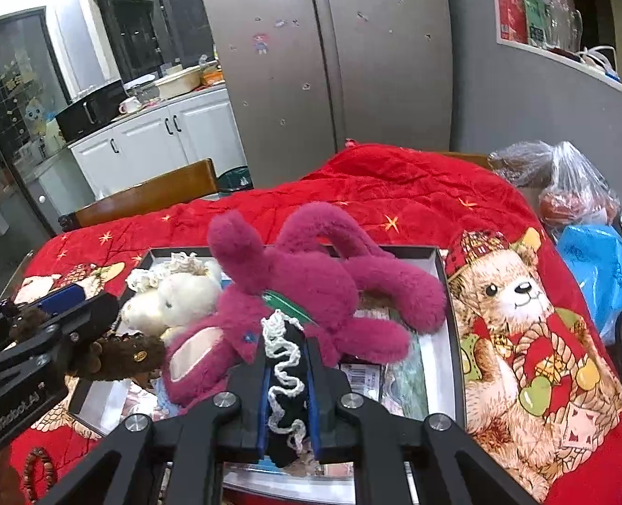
Between the point at x=330, y=277 and the point at x=373, y=46, the lens is nearest to the point at x=330, y=277.
The distance from the camera to the point at x=406, y=406 is 17.5 cm.
The segment joining the point at x=373, y=46 and the point at x=181, y=215 has a length of 90.6 cm.
